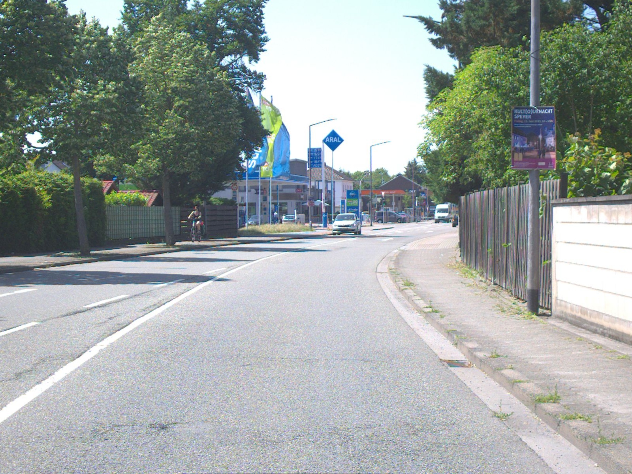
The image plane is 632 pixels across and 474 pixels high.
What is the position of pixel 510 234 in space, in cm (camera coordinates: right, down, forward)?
(363, -4, 2532)

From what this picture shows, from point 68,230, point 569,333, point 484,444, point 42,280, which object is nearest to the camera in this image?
point 484,444

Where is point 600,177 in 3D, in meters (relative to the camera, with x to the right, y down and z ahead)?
(3.98, -0.83, 18.97)

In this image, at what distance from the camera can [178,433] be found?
9.32 metres

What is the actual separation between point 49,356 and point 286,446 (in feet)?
19.0

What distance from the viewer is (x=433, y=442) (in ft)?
29.5

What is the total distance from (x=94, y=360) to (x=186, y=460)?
18.9ft

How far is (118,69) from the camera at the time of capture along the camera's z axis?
4303 cm

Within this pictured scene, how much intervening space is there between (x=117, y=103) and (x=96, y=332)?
1003 inches

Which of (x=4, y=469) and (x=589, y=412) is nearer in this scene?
(x=4, y=469)

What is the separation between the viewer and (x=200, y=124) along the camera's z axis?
2066 inches

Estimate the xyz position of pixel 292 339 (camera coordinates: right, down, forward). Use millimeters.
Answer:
(-279, 1215, 16083)

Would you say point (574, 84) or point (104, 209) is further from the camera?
point (104, 209)

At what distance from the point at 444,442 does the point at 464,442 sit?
145mm

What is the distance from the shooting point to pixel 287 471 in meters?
7.99

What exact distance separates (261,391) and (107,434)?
2455 mm

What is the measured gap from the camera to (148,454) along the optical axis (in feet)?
27.9

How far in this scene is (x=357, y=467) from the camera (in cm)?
809

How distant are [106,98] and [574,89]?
2096 centimetres

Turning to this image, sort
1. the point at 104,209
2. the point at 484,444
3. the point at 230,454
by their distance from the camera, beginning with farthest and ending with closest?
the point at 104,209 → the point at 484,444 → the point at 230,454

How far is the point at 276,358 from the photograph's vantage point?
14.1 m

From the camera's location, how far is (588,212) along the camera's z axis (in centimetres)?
1649

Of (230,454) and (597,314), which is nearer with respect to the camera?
(230,454)
